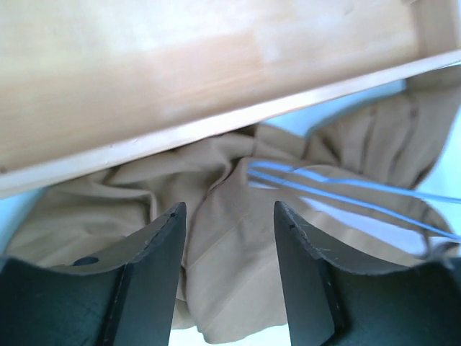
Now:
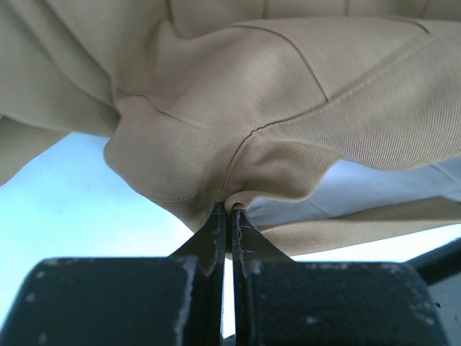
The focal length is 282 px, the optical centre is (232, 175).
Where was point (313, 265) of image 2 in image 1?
on the gripper
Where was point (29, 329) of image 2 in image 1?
on the gripper
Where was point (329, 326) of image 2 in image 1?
on the gripper
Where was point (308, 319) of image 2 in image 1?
on the gripper
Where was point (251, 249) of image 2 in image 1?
on the gripper
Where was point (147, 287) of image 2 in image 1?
on the gripper
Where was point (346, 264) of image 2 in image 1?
on the gripper
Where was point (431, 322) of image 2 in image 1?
on the gripper
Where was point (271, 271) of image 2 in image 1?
on the gripper
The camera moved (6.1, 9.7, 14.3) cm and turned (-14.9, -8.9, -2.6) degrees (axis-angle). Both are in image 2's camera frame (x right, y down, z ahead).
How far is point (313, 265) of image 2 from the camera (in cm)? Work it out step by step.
In image 1: it moves with the camera, so can't triangulate
Depth ≈ 3.4 cm
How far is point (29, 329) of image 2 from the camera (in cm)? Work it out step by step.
In image 1: it moves with the camera, so can't triangulate
Depth ≈ 3.0 cm
